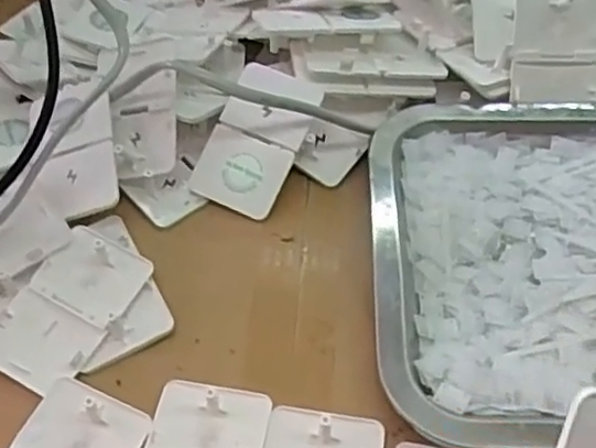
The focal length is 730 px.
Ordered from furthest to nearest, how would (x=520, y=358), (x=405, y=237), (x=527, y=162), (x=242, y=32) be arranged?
(x=242, y=32) > (x=527, y=162) > (x=405, y=237) > (x=520, y=358)

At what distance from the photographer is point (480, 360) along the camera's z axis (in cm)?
34.7

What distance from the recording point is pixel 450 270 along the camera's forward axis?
15.09 inches

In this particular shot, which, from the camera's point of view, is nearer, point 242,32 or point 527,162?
point 527,162

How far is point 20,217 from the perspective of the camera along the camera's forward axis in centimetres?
38.9

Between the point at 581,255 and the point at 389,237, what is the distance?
0.332ft

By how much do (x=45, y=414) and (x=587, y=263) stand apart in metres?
0.28

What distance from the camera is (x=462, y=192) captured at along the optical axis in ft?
1.35

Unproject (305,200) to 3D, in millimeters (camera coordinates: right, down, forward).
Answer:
(5, -14, 430)

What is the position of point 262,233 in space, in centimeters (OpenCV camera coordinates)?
(-2.0, 0.6, 41.4)

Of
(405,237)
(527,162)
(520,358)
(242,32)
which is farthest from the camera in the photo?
(242,32)

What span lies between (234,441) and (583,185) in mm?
240

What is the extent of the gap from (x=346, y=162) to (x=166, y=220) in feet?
0.37

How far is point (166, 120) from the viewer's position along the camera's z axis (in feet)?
1.38

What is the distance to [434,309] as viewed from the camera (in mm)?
371

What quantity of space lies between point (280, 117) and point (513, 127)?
0.459 feet

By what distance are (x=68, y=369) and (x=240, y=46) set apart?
243 mm

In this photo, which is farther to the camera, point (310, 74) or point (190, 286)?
point (310, 74)

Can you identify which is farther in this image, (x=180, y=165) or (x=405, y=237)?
(x=180, y=165)

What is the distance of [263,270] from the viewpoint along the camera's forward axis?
0.40m

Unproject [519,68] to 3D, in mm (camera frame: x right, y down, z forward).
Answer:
(134, -94, 445)

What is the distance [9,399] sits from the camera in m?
0.35

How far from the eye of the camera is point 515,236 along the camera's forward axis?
398 millimetres
